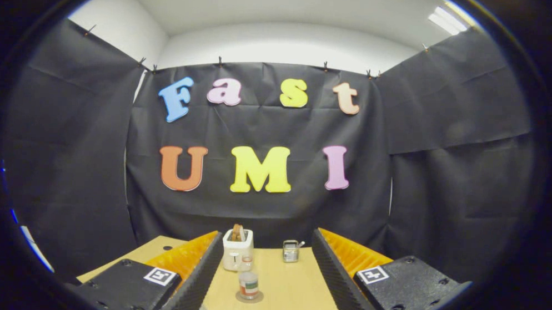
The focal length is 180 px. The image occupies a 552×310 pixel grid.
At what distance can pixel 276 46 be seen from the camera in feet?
4.367

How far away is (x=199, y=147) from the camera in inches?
41.05

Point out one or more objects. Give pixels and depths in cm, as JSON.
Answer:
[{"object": "bottle", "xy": [248, 283], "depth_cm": 39.0}, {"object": "small metal rack", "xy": [291, 252], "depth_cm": 71.8}, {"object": "white toaster", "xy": [237, 250], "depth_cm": 59.6}]

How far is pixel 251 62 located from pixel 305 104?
1.822 ft

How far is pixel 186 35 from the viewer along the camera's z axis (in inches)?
53.67

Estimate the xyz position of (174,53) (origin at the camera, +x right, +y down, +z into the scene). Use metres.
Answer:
(-0.964, -1.153, 1.297)

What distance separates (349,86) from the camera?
3.994 ft

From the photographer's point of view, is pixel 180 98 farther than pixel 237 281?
Yes

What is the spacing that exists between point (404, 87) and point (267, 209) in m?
1.326

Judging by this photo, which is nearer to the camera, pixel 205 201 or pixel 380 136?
pixel 205 201

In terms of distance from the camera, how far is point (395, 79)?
1.042 meters

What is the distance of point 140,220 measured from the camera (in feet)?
3.021

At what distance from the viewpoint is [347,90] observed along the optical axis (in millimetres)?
1208

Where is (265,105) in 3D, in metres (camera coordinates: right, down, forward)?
(-0.063, -0.364, 1.128)

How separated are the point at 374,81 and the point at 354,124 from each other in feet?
1.873

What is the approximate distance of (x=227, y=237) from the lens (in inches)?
27.45

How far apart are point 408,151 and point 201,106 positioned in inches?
54.95

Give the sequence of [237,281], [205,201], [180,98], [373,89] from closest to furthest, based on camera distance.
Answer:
[237,281] → [205,201] → [180,98] → [373,89]
